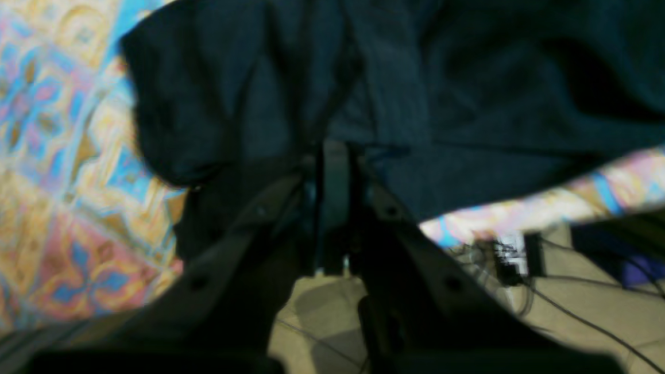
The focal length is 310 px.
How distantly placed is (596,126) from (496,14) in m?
0.075

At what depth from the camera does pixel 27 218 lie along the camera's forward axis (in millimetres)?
225

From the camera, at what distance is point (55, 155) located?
20.9cm

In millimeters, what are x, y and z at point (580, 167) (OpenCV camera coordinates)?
(128, -10, 160)

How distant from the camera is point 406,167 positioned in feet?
0.543

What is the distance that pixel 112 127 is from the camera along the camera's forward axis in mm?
197

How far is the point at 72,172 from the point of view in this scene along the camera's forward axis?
20.9cm

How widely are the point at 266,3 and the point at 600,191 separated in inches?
8.01

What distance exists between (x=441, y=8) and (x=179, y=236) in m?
0.204

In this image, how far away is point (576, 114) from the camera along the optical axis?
15.5cm

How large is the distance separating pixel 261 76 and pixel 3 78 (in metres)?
0.180

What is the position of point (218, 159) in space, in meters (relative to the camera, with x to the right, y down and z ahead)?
(-0.065, -0.015, 0.177)

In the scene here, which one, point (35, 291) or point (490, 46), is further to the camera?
point (35, 291)

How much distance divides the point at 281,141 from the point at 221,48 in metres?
0.066

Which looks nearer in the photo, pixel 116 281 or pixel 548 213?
pixel 548 213

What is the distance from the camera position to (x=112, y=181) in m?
0.206

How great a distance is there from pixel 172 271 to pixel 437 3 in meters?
0.229

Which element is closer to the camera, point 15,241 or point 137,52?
point 137,52

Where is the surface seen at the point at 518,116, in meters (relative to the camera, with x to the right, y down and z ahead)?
(0.096, -0.036, 0.159)

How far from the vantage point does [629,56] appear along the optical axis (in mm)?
145

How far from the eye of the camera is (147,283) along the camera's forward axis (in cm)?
22.0
